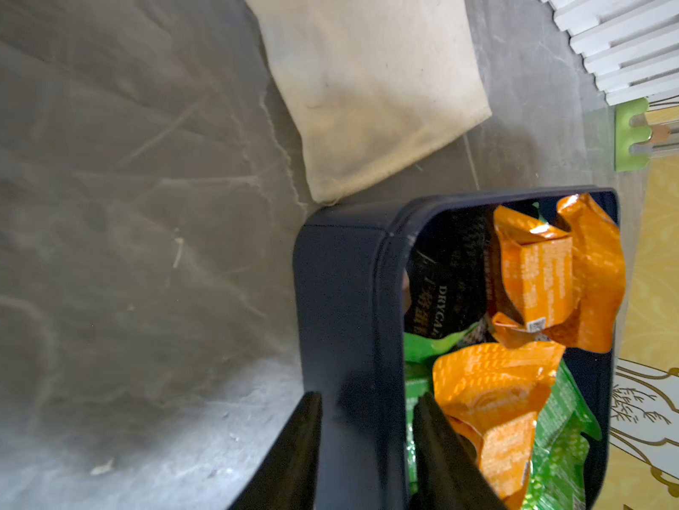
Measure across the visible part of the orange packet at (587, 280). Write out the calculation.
Physical span ≈ 6.3 cm
Edge pixels: (581, 348), (595, 202)
Span in pixels = √((595 - 581)² + (348 - 202)²) = 147 px
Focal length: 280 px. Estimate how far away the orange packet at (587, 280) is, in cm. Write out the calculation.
Depth = focal length × physical span / span in pixels = 280 × 6.3 / 147 = 12.0 cm
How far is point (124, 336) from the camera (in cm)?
8.5
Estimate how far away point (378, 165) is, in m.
0.126
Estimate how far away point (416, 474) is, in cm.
7.9
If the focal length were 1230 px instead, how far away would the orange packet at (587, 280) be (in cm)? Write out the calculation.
Depth = focal length × physical span / span in pixels = 1230 × 6.3 / 147 = 52.7 cm
